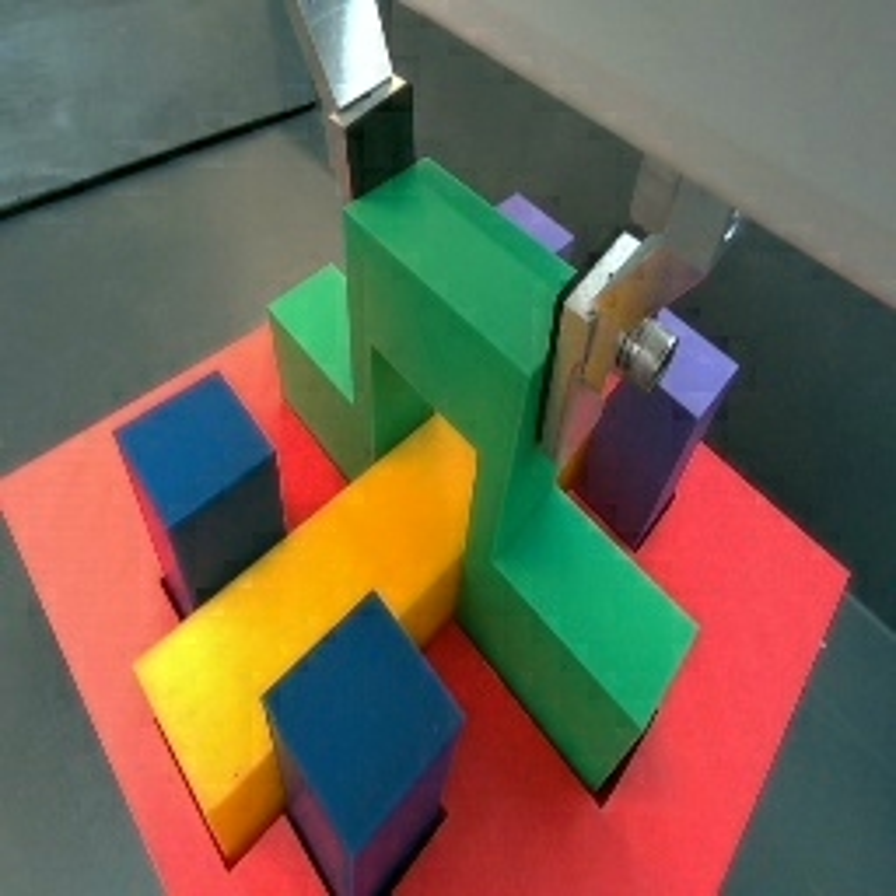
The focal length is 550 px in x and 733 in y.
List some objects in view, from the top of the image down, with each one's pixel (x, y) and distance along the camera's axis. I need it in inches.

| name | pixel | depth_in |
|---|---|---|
| purple rectangular block | [523, 211] | 8.4 |
| purple rectangular block | [642, 442] | 7.4 |
| blue rectangular block | [204, 474] | 5.3 |
| yellow rectangular block | [397, 530] | 6.6 |
| red square board | [764, 596] | 8.1 |
| blue rectangular block | [365, 736] | 4.3 |

